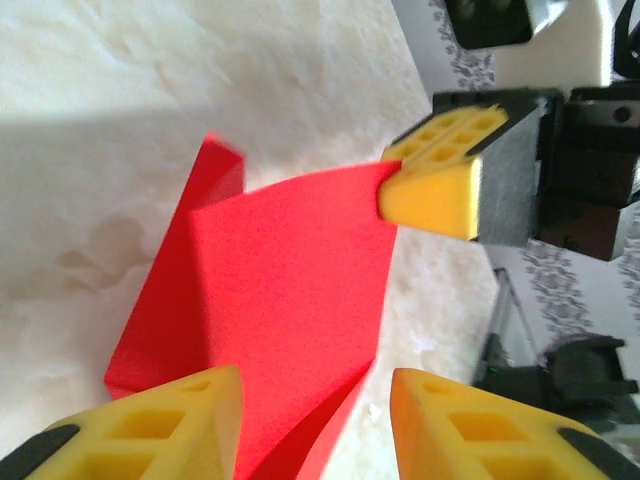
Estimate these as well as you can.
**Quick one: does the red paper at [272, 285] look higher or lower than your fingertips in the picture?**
In the picture, the red paper at [272, 285] appears higher than the fingertips.

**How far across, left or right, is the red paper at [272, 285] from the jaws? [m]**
The left/right displacement of the red paper at [272, 285] relative to the tool tip is 0.015 m left.

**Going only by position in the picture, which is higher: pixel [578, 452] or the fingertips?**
The fingertips are higher in the picture.

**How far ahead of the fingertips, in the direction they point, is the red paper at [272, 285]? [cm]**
The approach depth from the fingertips to the red paper at [272, 285] is about 4.1 cm.

